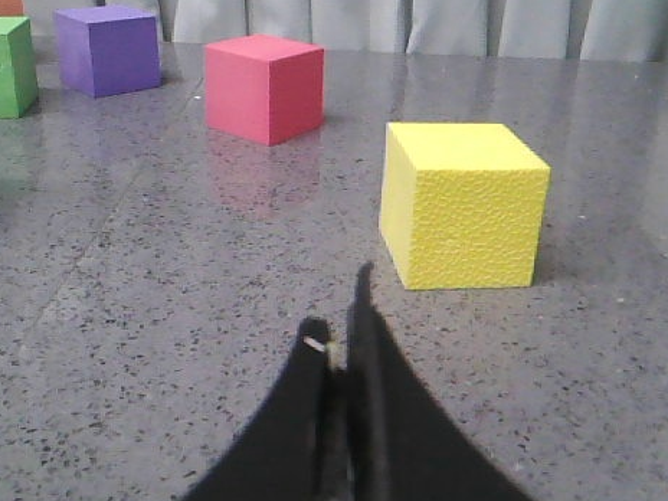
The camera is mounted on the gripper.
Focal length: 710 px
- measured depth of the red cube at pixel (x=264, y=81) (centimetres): 47
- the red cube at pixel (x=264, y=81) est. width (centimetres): 8
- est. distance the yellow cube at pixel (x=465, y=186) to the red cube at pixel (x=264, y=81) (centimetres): 20
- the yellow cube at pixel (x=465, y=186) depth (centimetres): 30
